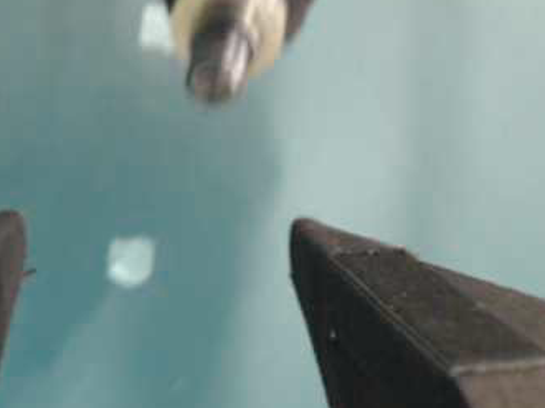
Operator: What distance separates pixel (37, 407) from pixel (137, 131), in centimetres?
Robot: Approx. 6.7 centimetres.
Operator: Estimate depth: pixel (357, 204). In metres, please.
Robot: Approx. 0.243 metres.
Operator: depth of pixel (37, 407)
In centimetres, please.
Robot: Approx. 20.3 centimetres.
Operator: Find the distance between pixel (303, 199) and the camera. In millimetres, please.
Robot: Approx. 239 millimetres.
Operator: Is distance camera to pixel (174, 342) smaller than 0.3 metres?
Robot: Yes.
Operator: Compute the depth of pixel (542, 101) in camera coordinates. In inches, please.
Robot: Approx. 10.7 inches.
